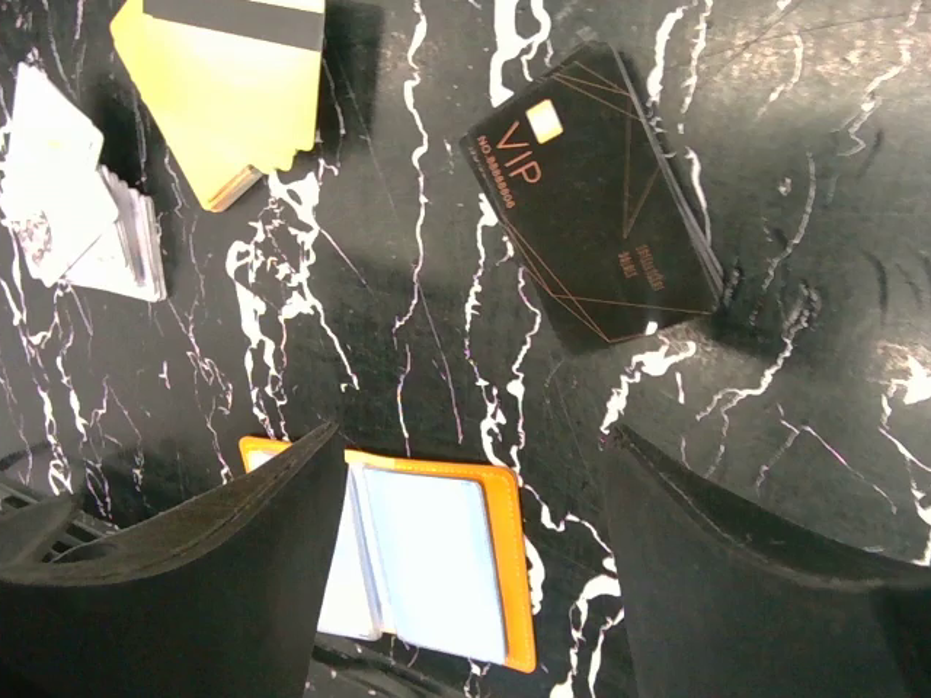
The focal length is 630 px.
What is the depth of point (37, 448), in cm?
42.1
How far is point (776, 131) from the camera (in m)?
0.17
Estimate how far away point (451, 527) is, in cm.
25.9
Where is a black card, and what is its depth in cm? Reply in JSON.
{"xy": [570, 166], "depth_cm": 19.1}
